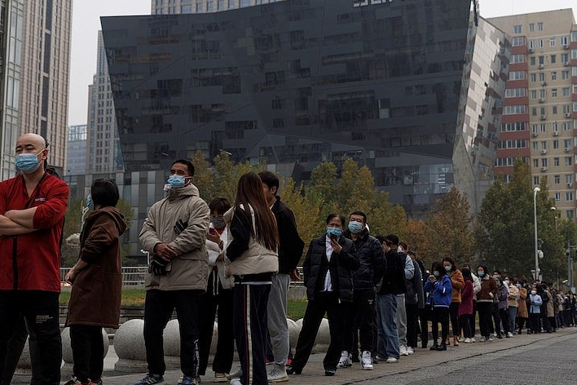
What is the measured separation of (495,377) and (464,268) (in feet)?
30.7

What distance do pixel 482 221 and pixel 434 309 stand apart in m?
50.5

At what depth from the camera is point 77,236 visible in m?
11.1

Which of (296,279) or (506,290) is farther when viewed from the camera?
(506,290)

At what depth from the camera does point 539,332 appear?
2973 cm

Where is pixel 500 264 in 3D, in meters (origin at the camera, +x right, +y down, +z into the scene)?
(16.42, 5.58, 65.61)

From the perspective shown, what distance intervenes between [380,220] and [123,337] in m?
48.3

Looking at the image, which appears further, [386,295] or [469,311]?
[469,311]

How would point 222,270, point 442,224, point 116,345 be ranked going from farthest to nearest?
point 442,224 → point 116,345 → point 222,270

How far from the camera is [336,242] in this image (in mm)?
9785

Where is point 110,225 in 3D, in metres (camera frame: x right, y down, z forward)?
(-1.53, 0.28, 7.28)

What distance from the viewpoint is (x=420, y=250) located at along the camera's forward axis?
58815 millimetres

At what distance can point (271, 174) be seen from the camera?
29.4 feet

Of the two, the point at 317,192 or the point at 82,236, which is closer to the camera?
the point at 82,236

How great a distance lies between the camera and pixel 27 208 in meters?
6.31

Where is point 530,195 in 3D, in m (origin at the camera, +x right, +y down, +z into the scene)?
(18.61, 0.22, 65.13)

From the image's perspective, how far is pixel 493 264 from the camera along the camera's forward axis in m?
65.7

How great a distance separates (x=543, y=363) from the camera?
489 inches

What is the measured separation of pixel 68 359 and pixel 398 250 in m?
6.25

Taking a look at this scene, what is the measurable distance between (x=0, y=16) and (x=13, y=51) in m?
2.71

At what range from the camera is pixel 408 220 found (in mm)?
71258

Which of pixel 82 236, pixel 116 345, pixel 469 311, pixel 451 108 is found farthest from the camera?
pixel 451 108

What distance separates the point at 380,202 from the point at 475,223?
31.5 ft
